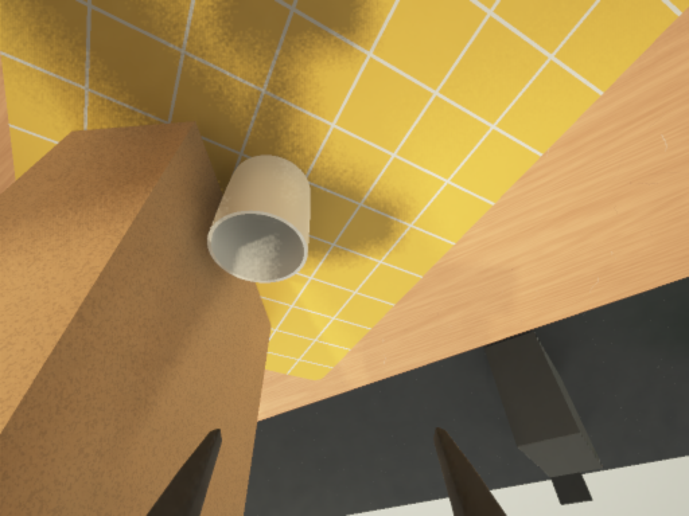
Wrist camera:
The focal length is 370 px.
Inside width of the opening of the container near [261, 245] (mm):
48
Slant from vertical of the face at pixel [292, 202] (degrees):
1
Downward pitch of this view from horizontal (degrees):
45
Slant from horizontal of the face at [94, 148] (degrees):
90
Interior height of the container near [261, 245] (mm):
52
